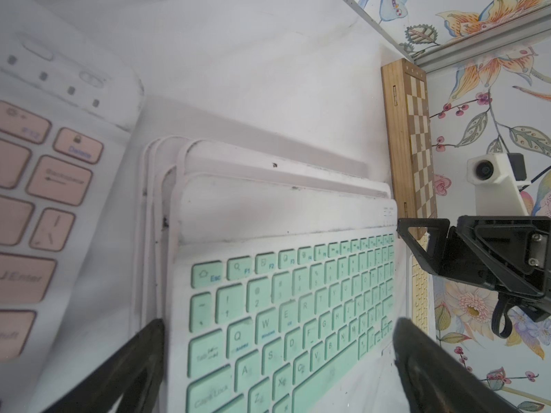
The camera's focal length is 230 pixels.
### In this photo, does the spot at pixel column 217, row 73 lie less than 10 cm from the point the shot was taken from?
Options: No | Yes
No

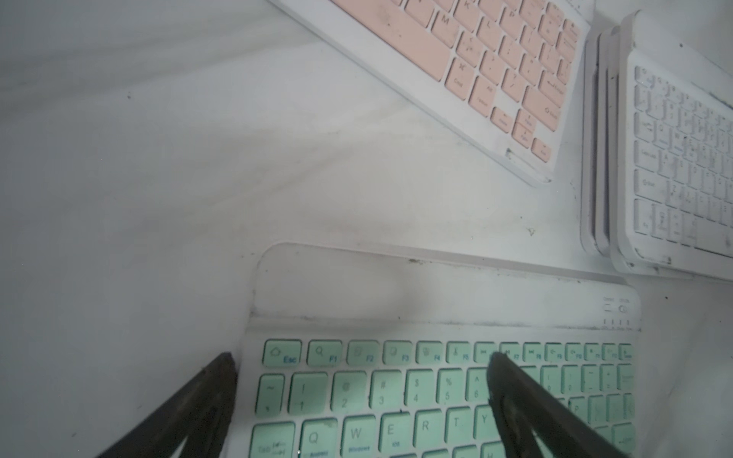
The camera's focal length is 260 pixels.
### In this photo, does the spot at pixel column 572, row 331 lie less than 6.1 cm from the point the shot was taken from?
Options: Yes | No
No

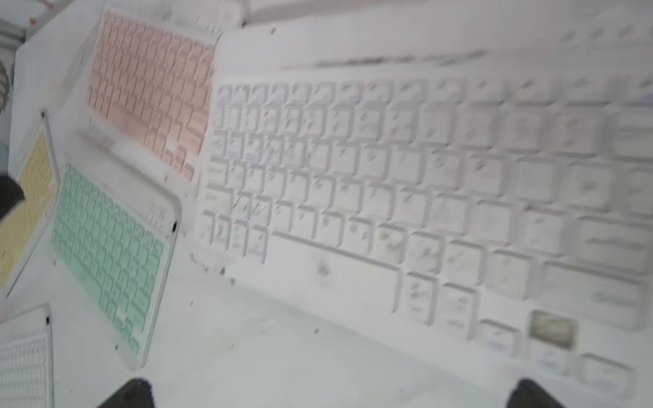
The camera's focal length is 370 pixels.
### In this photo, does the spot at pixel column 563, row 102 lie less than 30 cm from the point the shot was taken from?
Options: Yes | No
Yes

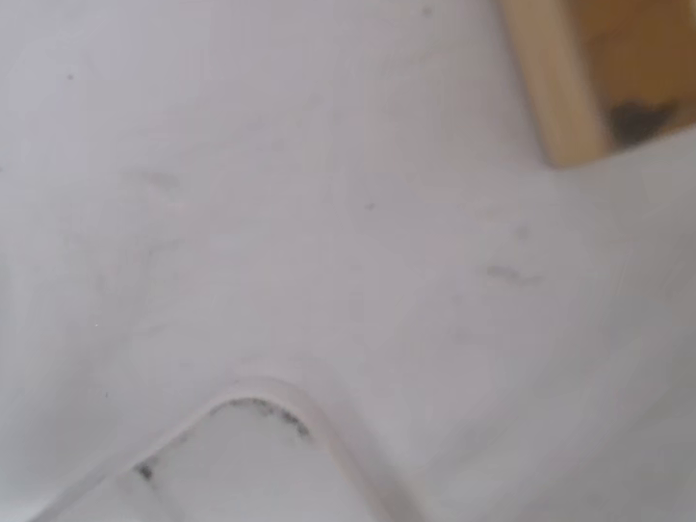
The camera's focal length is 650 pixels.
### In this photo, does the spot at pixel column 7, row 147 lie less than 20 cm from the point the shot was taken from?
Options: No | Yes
Yes

